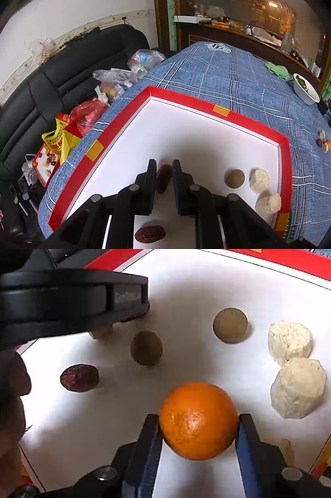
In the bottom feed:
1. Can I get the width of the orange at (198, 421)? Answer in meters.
0.030 meters.
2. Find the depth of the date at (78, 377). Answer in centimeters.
16.4 centimeters.
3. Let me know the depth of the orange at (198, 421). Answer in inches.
3.9 inches.
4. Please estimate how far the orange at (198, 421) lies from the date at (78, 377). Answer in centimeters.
10.1 centimeters.
